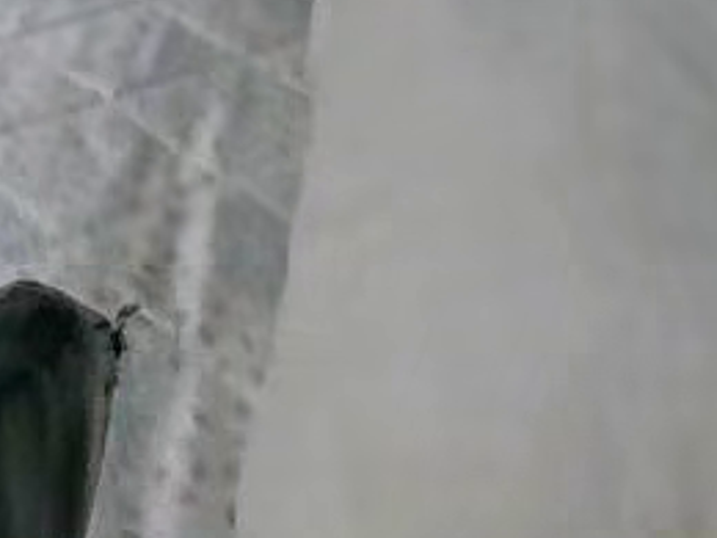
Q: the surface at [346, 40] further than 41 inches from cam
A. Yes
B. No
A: B
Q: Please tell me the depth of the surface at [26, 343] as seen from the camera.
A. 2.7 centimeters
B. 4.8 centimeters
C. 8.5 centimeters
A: C
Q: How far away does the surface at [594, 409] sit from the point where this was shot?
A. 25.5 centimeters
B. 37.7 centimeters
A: A
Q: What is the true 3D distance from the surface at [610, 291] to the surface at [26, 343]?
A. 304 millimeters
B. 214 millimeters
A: B
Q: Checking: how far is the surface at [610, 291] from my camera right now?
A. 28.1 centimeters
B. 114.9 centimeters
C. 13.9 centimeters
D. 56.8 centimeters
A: A
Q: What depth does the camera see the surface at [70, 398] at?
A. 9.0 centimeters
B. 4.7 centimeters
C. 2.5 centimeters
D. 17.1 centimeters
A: A
